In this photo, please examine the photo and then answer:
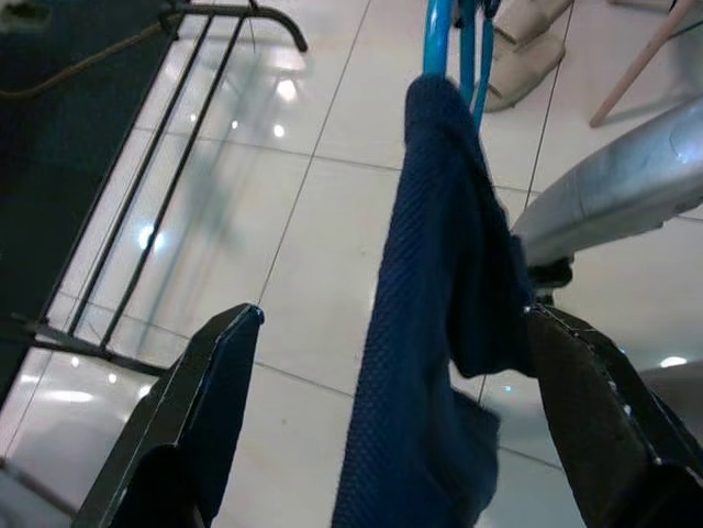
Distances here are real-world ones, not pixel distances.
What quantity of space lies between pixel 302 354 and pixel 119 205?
65.9 centimetres

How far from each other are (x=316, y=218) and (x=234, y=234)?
20.7cm

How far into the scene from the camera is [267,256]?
1.04 meters

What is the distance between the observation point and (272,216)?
3.533 feet

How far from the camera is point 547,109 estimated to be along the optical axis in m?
1.04

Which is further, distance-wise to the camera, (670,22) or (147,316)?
(147,316)

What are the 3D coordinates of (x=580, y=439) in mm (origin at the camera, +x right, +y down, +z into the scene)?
(42, 33, 82)

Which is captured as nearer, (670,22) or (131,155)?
(670,22)

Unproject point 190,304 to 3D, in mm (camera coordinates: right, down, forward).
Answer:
(-385, 100, 1045)

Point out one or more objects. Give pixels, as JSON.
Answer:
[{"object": "garment", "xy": [427, 329]}]

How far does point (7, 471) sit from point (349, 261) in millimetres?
922

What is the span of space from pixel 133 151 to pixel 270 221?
484 millimetres

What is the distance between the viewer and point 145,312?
1.06m

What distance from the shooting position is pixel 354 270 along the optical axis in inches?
39.28

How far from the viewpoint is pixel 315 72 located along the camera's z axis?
1.21 metres

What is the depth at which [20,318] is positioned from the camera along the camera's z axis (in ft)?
3.24

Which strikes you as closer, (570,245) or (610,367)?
(610,367)

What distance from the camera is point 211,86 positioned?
1.25 m
